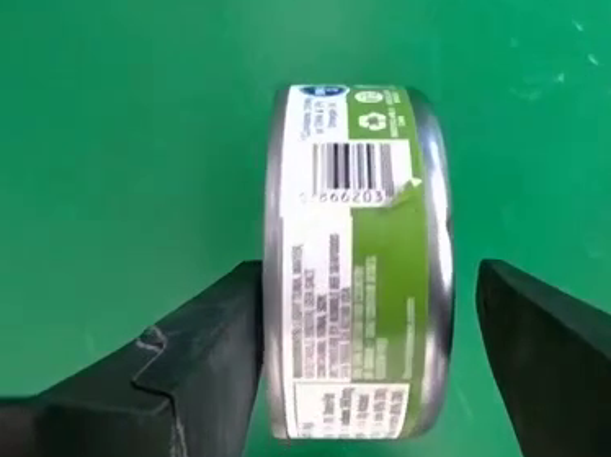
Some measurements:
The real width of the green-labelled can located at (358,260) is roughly 0.032 m.
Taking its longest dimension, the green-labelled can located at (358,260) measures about 0.070 m.
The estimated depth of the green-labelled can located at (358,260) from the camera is 0.092 m.
